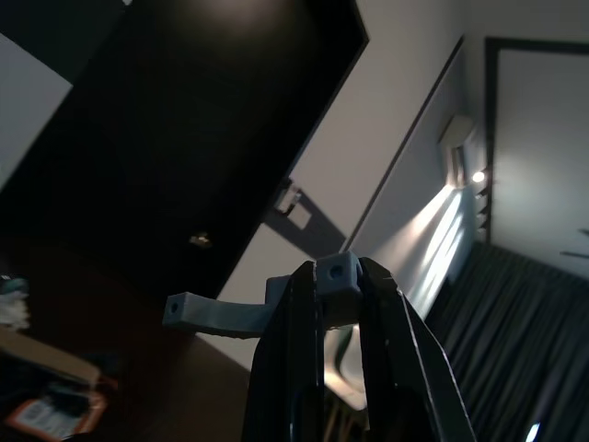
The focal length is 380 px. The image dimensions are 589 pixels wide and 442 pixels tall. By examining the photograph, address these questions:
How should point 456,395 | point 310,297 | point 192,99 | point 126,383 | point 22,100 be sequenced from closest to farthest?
point 456,395 < point 310,297 < point 126,383 < point 22,100 < point 192,99

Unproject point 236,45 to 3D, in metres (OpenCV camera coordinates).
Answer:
(-0.204, -0.565, 1.218)

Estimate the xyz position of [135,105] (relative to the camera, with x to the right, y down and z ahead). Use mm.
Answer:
(-451, -312, 1024)

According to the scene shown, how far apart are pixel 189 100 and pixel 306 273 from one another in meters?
1.170

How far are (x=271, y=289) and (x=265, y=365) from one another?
42mm

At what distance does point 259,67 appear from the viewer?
4.344 feet

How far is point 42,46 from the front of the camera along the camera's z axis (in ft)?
2.624

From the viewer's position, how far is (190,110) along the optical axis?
1168 mm

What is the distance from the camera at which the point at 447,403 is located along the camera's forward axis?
65 mm

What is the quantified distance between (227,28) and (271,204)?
0.644m

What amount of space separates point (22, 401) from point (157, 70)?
2.958ft

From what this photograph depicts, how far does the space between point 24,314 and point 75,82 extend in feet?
1.982

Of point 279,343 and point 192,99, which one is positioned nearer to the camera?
point 279,343

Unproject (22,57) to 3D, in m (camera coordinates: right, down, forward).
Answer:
(-0.580, -0.336, 0.777)

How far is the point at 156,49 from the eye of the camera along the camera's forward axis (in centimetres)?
101.5

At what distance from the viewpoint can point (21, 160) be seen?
2.767 feet

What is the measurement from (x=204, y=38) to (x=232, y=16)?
12.2cm

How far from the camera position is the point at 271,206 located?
59.39 inches

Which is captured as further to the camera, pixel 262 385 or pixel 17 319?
pixel 17 319

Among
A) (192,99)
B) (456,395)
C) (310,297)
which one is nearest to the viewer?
(456,395)

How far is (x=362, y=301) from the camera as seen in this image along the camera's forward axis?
0.321 feet

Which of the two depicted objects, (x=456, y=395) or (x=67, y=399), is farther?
(x=67, y=399)

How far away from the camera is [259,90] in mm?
1363
